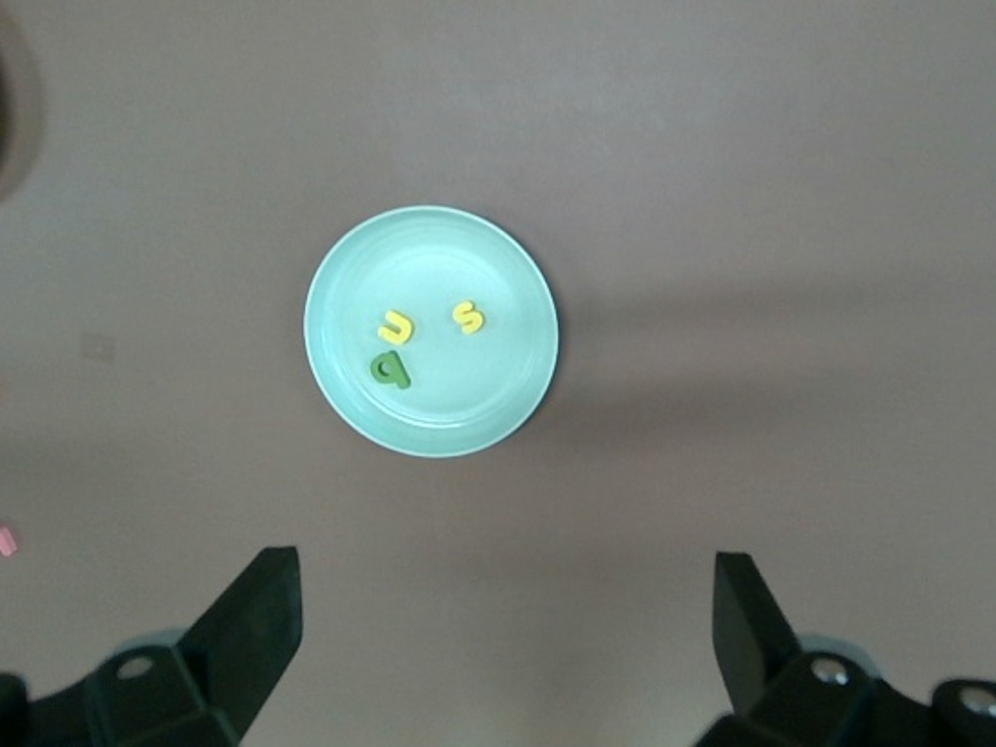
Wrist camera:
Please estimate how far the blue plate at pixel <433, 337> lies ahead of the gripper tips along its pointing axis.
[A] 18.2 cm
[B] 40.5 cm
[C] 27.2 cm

[B] 40.5 cm

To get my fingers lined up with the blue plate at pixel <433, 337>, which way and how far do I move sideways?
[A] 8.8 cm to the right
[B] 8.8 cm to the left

[B] 8.8 cm to the left

